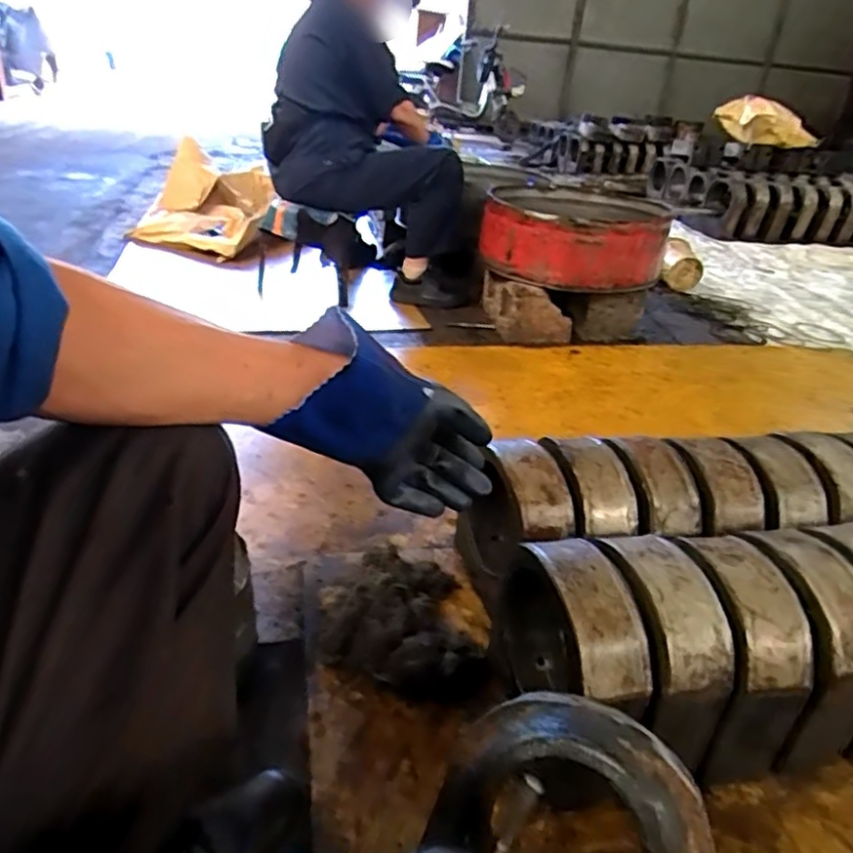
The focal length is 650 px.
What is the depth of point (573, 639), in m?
0.715
